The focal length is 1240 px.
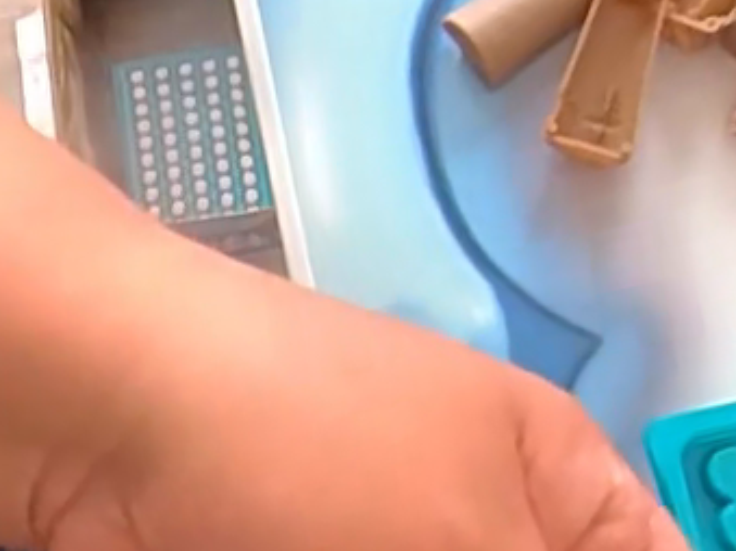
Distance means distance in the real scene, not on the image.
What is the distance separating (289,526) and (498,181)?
14.4 centimetres

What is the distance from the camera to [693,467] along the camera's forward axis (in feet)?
0.885

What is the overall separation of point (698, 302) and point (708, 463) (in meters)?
0.043

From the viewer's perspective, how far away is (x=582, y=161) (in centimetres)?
30.0

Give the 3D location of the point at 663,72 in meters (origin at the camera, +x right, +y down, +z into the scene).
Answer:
(0.073, -0.050, 0.305)

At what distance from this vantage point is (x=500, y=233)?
0.977 ft

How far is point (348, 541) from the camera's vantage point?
174mm

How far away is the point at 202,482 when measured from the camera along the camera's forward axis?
17.7 centimetres

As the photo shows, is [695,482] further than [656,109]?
No

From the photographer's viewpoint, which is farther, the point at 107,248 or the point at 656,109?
the point at 656,109

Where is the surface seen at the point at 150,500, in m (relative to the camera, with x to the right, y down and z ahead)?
(-0.031, 0.033, 0.182)

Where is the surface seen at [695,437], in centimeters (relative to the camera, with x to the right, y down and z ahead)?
(7.1, 3.5, 27.0)

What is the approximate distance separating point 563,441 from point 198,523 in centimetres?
6.1

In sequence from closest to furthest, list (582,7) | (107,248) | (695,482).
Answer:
1. (107,248)
2. (695,482)
3. (582,7)

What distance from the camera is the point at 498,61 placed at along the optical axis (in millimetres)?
305

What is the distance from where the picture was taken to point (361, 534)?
0.174 m

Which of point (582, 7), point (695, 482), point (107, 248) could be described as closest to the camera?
point (107, 248)

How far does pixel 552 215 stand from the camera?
29.9cm

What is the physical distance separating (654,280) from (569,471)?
107 mm

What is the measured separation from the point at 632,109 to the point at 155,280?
0.154 meters

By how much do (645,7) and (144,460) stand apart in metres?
0.182

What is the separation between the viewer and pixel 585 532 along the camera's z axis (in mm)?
202
